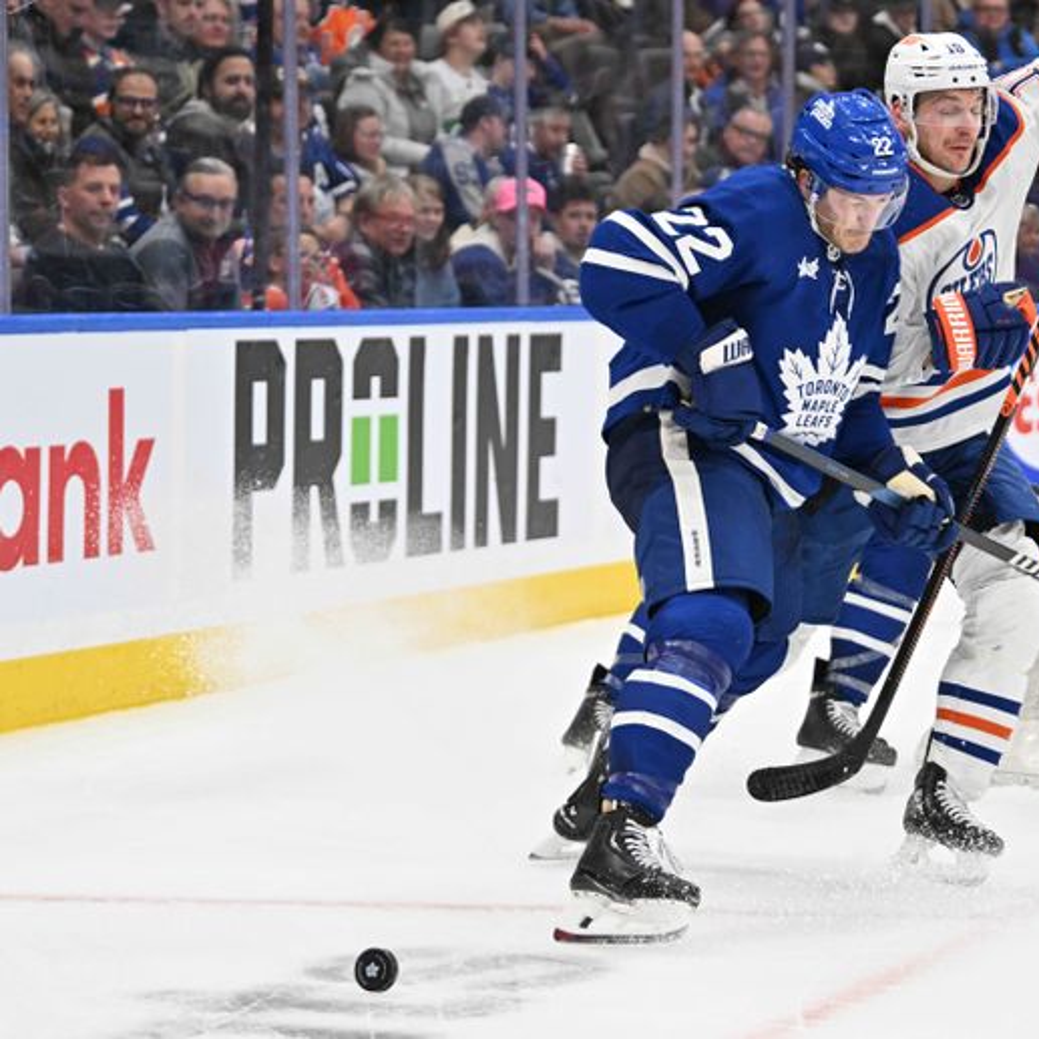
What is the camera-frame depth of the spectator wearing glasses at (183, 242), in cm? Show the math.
Edge pixels: (197, 157), (196, 309)
Actual size parallel to the image plane ≈ 31.6 cm
Size in pixels = sqrt((197 - 196)^2 + (309 - 157)^2) = 152 px
Focal length ≈ 5320 px
Distance = focal length * actual size / size in pixels = 5320 * 31.6 / 152 = 1106.0 cm
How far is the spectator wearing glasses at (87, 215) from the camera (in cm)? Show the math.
Edge pixels: (90, 139), (89, 312)
Actual size parallel to the image plane ≈ 34.1 cm
Size in pixels = sqrt((90 - 89)^2 + (312 - 139)^2) = 173 px
Distance = focal length * actual size / size in pixels = 5320 * 34.1 / 173 = 1048.6 cm
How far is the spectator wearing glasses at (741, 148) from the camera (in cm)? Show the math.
Edge pixels: (766, 112), (704, 186)
Actual size parallel to the image plane ≈ 25.5 cm
Size in pixels = sqrt((766 - 704)^2 + (186 - 112)^2) = 97 px
Distance = focal length * actual size / size in pixels = 5320 * 25.5 / 97 = 1398.6 cm
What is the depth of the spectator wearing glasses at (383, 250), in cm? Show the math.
Edge pixels: (379, 176), (378, 308)
Actual size parallel to the image plane ≈ 29.8 cm
Size in pixels = sqrt((379 - 378)^2 + (308 - 176)^2) = 132 px
Distance = focal length * actual size / size in pixels = 5320 * 29.8 / 132 = 1201.0 cm
